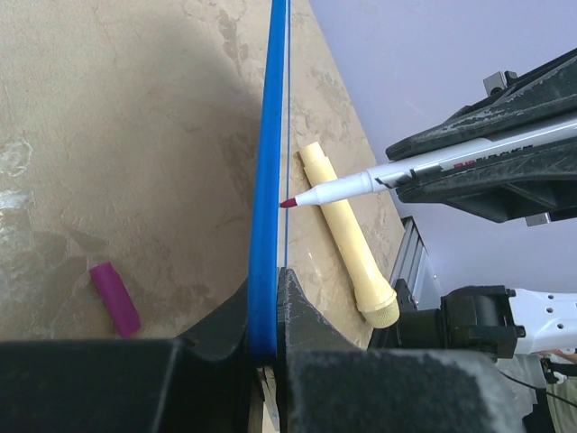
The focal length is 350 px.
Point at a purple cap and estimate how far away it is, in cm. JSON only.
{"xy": [109, 283], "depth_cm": 18.7}
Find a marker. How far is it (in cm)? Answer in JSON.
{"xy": [385, 176], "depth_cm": 12.9}
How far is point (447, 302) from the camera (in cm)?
44.2
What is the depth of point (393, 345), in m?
0.46
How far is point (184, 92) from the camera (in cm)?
28.3
